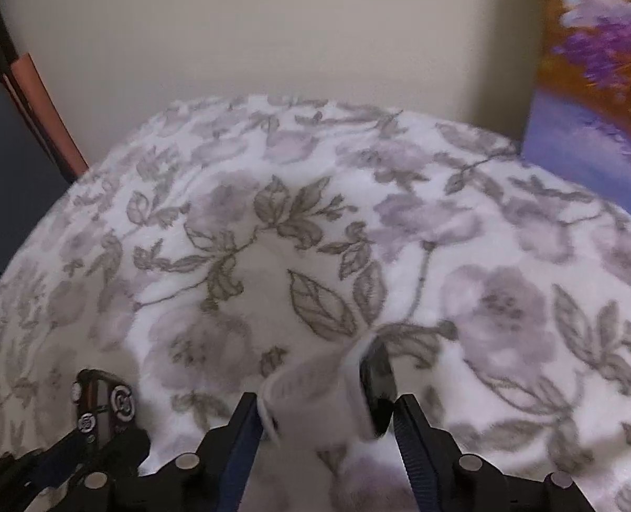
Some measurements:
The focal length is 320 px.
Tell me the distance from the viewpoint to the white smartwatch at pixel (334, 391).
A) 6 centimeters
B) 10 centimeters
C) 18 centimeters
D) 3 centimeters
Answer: B
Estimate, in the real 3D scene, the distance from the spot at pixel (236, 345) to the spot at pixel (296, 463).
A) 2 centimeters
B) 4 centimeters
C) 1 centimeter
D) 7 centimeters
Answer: D
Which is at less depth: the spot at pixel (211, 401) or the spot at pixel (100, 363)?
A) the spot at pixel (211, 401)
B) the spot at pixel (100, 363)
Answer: A
